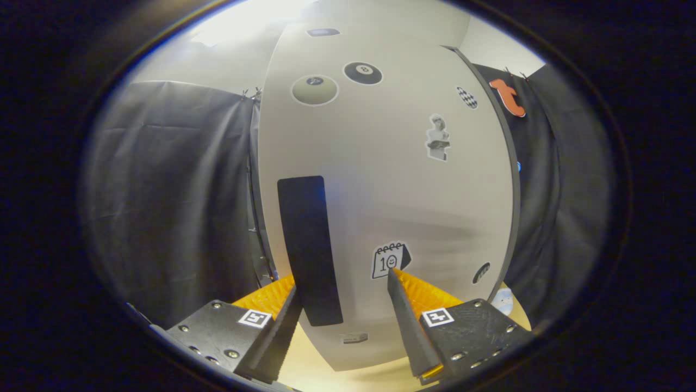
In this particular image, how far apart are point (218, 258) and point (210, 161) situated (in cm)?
54.9

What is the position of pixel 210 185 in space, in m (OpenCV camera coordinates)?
(-0.685, -0.095, 0.660)

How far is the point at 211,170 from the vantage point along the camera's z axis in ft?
2.173

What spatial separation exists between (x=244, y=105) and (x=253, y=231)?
2.830ft

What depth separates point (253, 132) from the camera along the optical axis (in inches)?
32.80

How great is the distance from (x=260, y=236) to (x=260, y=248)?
3.16 inches

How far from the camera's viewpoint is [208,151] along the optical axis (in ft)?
2.093

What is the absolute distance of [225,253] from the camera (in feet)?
2.307

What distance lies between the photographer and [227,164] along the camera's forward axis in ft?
2.392

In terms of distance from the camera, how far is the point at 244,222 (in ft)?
2.656

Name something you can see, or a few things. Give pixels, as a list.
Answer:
- closed white cabinet door [380, 179]
- black eight-ball [362, 73]
- tall black rectangular handle strip [309, 247]
- calendar sticker [389, 259]
- light wooden tabletop [348, 378]

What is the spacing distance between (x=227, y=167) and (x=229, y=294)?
78.1cm

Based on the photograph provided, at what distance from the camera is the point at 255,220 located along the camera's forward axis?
0.839m

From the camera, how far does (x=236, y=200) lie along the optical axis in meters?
0.778

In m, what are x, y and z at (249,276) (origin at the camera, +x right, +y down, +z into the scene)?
(-0.565, 0.463, 0.789)
